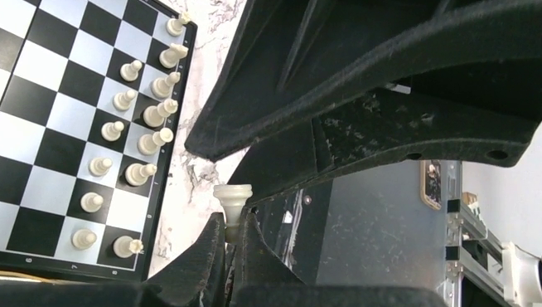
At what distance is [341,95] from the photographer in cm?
11.3

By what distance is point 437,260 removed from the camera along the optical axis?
72.2cm

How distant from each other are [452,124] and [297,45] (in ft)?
0.247

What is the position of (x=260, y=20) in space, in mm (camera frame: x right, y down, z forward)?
(-4, -48, 132)

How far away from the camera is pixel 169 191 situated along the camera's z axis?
0.348 m

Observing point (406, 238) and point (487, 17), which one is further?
point (406, 238)

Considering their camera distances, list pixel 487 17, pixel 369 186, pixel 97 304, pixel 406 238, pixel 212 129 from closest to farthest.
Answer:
pixel 97 304 → pixel 487 17 → pixel 212 129 → pixel 369 186 → pixel 406 238

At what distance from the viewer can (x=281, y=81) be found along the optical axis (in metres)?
0.120

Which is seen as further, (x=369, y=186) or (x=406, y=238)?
(x=406, y=238)

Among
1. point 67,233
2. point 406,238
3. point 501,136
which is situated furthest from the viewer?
point 406,238

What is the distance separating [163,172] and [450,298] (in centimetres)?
66.0

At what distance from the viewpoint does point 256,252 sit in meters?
0.097

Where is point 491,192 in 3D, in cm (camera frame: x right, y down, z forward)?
(127.5, 22.5, 212.2)

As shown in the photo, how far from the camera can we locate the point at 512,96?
5.42 inches

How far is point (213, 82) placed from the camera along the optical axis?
419 millimetres

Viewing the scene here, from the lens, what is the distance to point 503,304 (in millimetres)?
911

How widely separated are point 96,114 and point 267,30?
0.727 feet

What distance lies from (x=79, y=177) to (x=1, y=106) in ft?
0.241

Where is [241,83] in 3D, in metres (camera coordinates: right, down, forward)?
(-0.010, -0.024, 0.126)

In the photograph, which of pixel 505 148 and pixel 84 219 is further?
pixel 84 219

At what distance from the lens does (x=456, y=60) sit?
0.354 feet

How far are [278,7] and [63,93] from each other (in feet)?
0.743

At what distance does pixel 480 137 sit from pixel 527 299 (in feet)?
3.148
